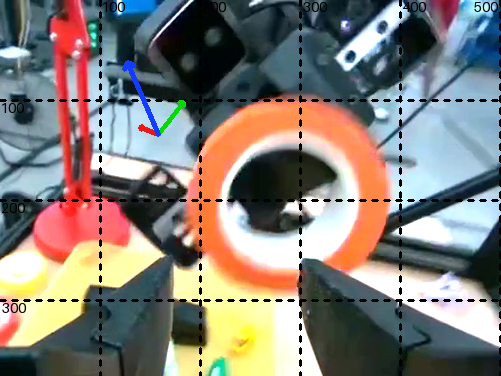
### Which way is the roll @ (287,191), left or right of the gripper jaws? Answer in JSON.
{"result": "right"}

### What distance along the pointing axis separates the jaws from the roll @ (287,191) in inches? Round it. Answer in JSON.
{"result_in": 2}

